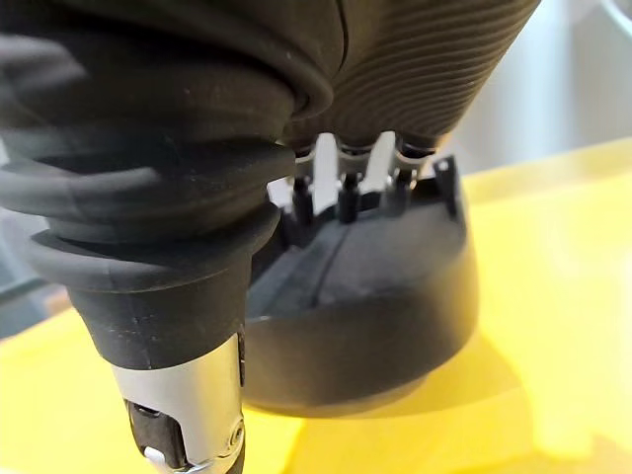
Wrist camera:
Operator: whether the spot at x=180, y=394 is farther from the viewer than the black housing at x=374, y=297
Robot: No
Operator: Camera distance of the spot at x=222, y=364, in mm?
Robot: 77
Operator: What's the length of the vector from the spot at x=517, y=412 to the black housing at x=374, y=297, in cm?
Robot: 6.1
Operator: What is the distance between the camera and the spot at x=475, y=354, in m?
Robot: 0.129
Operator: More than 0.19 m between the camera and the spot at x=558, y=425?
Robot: No
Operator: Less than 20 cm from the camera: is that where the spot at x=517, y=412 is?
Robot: Yes
